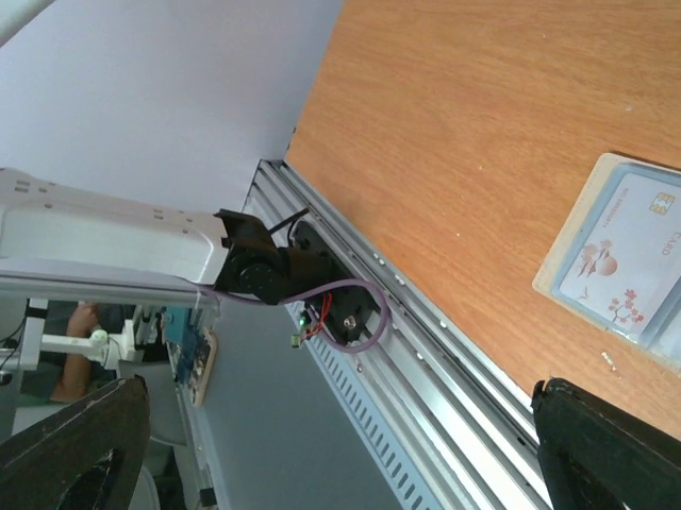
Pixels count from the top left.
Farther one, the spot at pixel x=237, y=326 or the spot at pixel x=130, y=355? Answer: the spot at pixel x=130, y=355
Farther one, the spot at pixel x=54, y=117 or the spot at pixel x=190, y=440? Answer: the spot at pixel x=190, y=440
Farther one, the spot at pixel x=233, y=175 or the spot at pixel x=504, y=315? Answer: the spot at pixel x=233, y=175
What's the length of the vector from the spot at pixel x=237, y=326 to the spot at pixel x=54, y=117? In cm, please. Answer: 42.0 cm
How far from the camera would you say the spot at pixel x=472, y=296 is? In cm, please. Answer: 35.2 cm
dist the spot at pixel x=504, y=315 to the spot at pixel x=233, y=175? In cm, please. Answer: 56.0 cm
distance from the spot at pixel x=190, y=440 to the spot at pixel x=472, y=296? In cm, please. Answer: 72.8 cm
